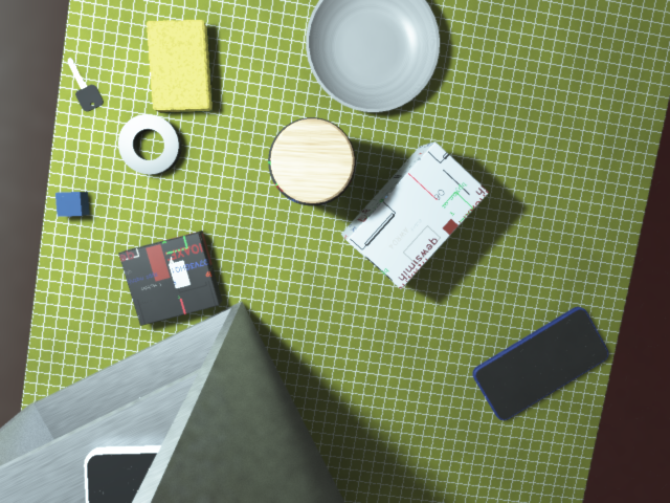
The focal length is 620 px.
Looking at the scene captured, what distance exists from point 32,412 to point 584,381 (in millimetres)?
603

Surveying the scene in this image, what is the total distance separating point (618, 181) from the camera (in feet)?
2.231

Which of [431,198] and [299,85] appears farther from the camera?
[299,85]

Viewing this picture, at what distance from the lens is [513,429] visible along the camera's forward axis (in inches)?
27.71

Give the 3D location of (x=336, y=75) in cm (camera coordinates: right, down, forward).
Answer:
(0.2, -18.2, 64.0)

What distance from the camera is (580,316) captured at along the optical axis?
68.6cm

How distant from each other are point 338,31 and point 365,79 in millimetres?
55

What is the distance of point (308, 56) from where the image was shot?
0.619 meters

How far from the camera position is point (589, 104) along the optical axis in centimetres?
66.9

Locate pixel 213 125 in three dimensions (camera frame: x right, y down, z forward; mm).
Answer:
(-128, -132, 646)

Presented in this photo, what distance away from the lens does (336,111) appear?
652 millimetres

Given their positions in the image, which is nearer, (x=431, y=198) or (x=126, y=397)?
(x=431, y=198)

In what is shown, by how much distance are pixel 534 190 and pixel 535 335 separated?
0.527 ft

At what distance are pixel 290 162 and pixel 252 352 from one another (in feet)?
0.630

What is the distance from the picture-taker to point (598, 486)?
5.651 feet

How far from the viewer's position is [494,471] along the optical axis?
70.8cm

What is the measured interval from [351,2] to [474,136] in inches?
7.48

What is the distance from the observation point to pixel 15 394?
3.331ft

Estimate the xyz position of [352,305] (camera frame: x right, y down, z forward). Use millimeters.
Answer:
(19, 59, 676)

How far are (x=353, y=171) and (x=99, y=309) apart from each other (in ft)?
1.056
